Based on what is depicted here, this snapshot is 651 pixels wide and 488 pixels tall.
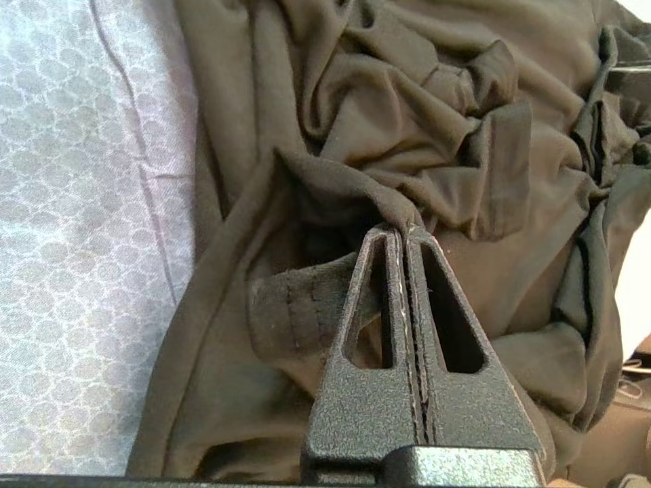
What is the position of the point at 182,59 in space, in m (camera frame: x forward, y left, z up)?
(0.161, 0.050, 0.066)

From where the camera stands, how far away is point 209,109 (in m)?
0.15

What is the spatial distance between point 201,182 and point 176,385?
6.7 centimetres

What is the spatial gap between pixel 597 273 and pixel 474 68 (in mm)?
131

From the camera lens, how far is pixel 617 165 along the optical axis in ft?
0.88

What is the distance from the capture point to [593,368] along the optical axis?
0.759 feet

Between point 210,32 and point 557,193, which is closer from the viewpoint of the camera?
point 210,32

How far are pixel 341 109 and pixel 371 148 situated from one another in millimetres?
19

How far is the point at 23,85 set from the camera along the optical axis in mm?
139

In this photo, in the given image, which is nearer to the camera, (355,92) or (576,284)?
(355,92)

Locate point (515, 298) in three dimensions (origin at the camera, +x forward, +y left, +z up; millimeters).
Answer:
(210, -94, -27)

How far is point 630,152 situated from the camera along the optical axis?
279 millimetres

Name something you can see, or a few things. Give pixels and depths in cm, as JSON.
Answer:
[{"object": "garment", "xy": [400, 123], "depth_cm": 17.4}]

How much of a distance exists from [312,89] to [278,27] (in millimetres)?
25

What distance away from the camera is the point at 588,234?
0.795 feet

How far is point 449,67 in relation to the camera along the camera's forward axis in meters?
0.20

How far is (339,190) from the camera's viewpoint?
138 millimetres
